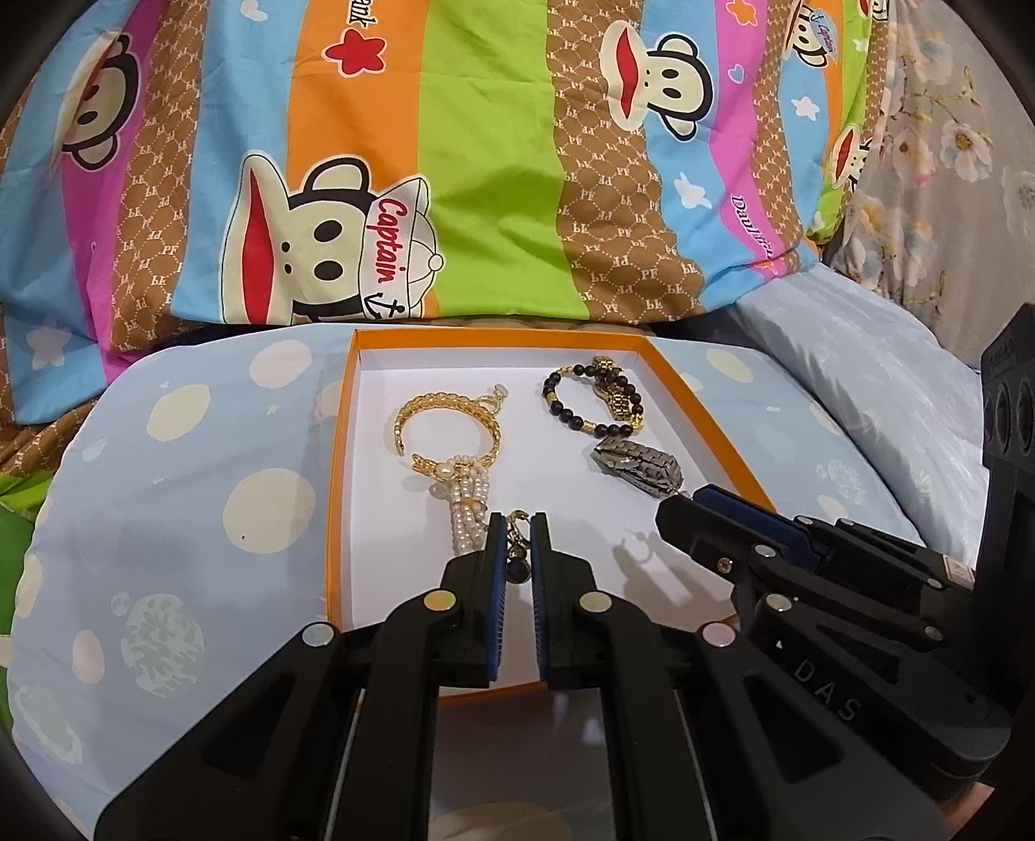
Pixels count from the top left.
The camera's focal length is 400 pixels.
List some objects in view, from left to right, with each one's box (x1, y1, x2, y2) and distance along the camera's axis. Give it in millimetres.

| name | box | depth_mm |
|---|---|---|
| white orange box | [326, 327, 773, 688] | 166 |
| pearl bracelet | [393, 384, 507, 555] | 189 |

